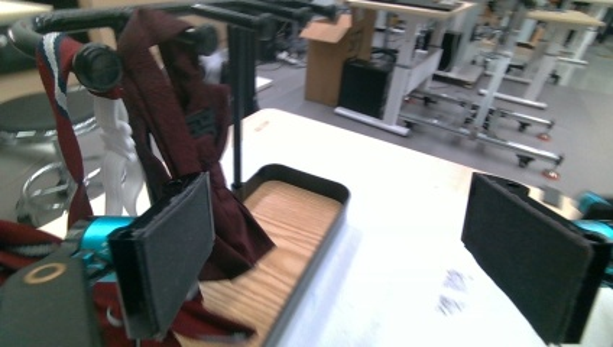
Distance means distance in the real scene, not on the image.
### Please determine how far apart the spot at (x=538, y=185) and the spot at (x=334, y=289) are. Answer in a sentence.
The distance separating the spot at (x=538, y=185) and the spot at (x=334, y=289) is roughly 1.73 m.

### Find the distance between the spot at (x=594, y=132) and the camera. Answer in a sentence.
Seen from the camera, the spot at (x=594, y=132) lies at a depth of 2.15 m.

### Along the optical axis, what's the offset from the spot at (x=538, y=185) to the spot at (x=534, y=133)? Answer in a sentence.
Measured from the camera, the spot at (x=534, y=133) sits behind the spot at (x=538, y=185) by 0.51 m.

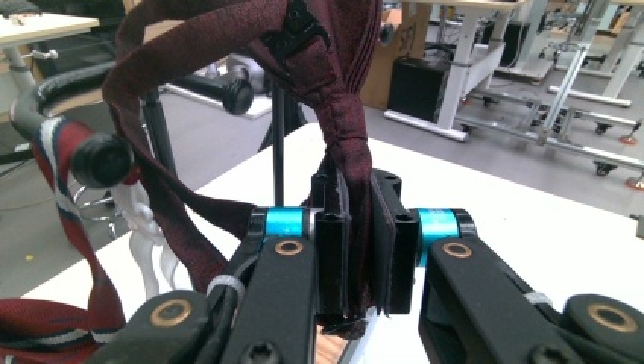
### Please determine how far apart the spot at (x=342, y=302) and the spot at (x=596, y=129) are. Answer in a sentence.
The distance separating the spot at (x=342, y=302) and the spot at (x=596, y=129) is roughly 2.48 m.

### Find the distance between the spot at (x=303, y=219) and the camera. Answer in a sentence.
Seen from the camera, the spot at (x=303, y=219) lies at a depth of 0.09 m.

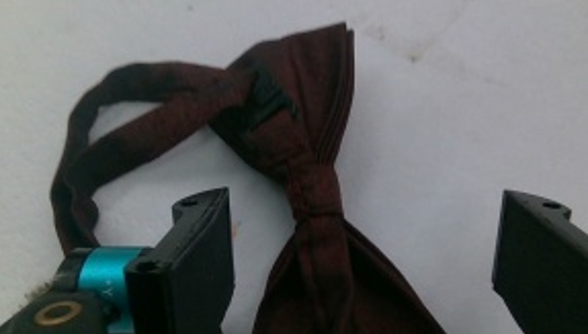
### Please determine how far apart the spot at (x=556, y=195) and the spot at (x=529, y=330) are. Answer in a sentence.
The distance separating the spot at (x=556, y=195) and the spot at (x=529, y=330) is roughly 0.07 m.

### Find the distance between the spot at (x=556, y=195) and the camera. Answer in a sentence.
Seen from the camera, the spot at (x=556, y=195) lies at a depth of 0.14 m.

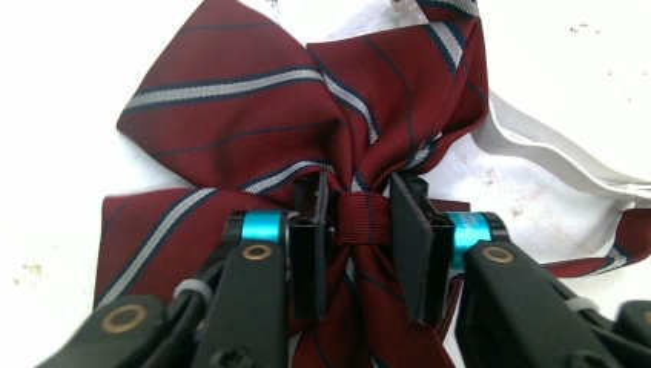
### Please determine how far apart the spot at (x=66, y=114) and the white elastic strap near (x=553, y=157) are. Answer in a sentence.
The distance separating the spot at (x=66, y=114) and the white elastic strap near (x=553, y=157) is roughly 0.16 m.

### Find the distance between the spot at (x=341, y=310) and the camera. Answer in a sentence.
Seen from the camera, the spot at (x=341, y=310) lies at a depth of 0.09 m.

